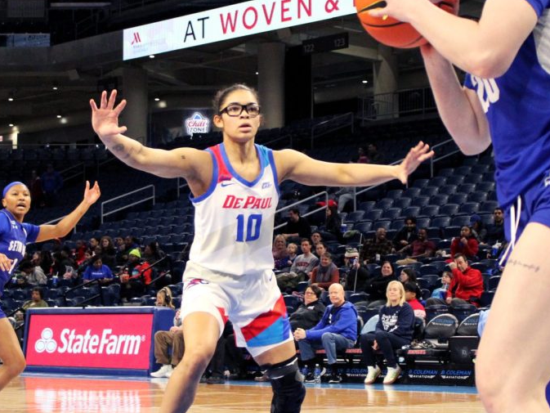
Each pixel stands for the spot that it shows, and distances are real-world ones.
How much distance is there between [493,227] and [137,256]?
24.1 feet

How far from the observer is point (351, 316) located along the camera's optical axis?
14.0m

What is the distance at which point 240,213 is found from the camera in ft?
18.6

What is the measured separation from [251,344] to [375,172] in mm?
1128

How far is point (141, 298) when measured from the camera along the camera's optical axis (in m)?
19.5

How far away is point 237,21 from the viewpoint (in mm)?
28492

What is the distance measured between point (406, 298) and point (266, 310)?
8.71 m

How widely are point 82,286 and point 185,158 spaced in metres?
15.6

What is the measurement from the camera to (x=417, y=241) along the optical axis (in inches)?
683

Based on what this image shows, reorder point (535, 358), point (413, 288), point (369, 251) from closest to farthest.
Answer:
point (535, 358)
point (413, 288)
point (369, 251)

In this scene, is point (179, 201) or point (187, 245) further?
point (179, 201)

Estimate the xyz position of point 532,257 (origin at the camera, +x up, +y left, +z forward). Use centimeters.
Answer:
(-12, -63, 263)

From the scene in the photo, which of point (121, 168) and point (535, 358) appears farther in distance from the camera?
point (121, 168)

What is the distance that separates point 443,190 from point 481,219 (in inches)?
117

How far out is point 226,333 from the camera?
15.3m

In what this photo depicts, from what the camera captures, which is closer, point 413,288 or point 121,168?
point 413,288

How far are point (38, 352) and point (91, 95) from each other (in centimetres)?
2485

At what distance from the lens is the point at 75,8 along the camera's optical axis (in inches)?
1471

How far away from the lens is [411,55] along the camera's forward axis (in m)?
33.5

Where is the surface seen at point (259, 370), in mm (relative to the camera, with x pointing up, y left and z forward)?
(-2300, 216, 15306)

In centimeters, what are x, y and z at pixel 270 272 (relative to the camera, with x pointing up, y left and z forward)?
(-35, 3, 580)

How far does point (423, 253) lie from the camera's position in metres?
17.2

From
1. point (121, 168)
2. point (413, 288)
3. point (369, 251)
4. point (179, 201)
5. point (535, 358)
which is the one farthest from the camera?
point (121, 168)
